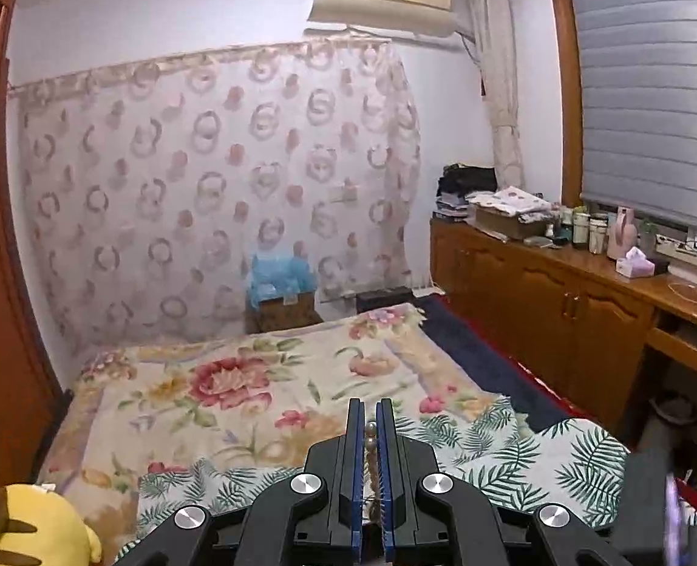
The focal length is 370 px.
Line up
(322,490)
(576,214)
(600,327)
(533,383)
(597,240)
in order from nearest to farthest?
(322,490) < (533,383) < (600,327) < (597,240) < (576,214)

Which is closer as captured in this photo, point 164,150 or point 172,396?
point 172,396

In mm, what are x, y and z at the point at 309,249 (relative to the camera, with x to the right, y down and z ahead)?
(-222, -195, 2139)

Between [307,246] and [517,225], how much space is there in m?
1.148

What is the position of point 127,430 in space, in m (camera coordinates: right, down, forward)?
(-0.626, 0.393, 0.849)

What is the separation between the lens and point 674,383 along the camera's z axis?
1162 millimetres

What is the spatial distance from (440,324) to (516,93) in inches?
60.61

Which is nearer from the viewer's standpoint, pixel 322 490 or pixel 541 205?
pixel 322 490

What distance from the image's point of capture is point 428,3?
1.714m

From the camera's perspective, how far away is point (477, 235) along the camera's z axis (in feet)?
6.315

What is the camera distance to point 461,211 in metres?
2.110

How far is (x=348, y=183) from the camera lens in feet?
6.835

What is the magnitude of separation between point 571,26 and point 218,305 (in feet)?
8.306

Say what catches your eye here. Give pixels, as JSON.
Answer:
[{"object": "yellow plush", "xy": [19, 559]}, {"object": "pearl necklace", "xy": [369, 431]}]

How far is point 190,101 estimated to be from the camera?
167.2 cm

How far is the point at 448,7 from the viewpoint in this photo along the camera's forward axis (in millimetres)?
1757

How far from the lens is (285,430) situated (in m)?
0.897

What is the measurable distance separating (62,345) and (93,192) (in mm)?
915
